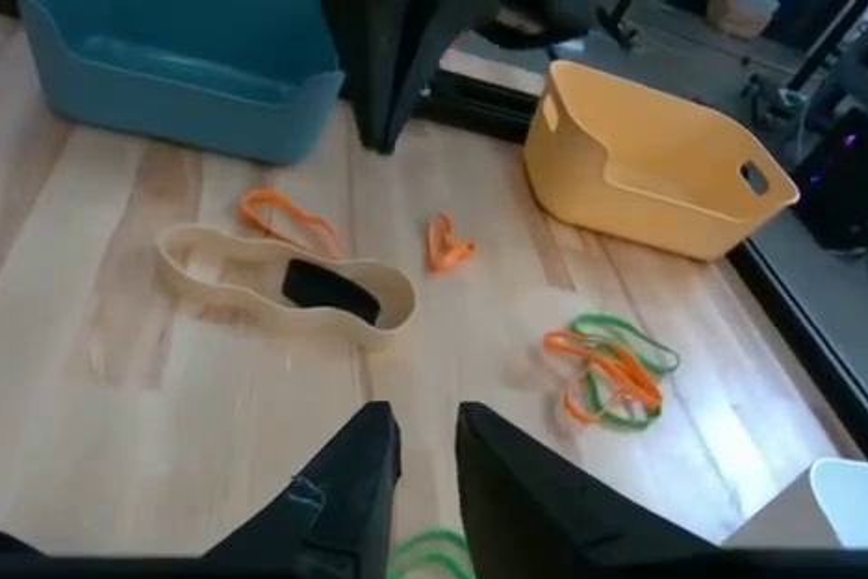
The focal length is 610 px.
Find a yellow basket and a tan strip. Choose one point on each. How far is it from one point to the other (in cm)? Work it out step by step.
Yellow basket: pixel (653, 173), depth: about 57.3 cm
Tan strip: pixel (184, 240), depth: about 34.9 cm
Gap across the image: about 38.6 cm
Depth gap = 57.3 - 34.9 = 22.4 cm
Straight-line distance = sqrt(gap across the image^2 + depth gap^2) = sqrt(38.6^2 + 22.4^2) = 44.6 cm
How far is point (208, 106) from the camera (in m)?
0.381
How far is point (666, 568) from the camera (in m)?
0.047
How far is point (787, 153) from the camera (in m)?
3.299
